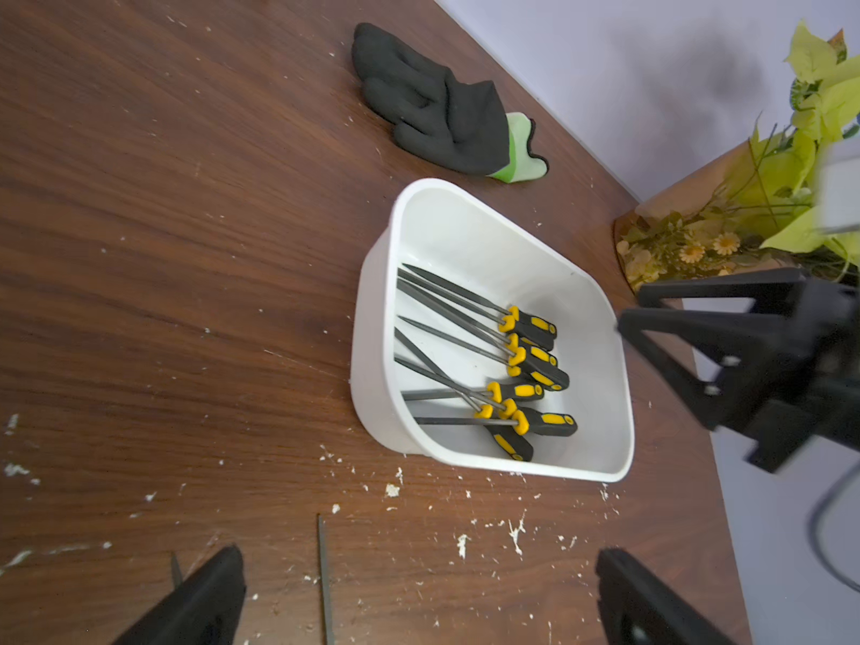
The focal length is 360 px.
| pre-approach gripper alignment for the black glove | Right by 3cm / up by 12cm |
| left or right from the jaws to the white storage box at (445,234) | Right |
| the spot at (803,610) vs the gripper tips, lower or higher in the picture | Lower |
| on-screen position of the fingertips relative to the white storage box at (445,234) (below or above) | Below |
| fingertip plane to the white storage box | 21cm |
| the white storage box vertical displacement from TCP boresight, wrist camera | Up by 4cm |
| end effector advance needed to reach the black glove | 33cm |
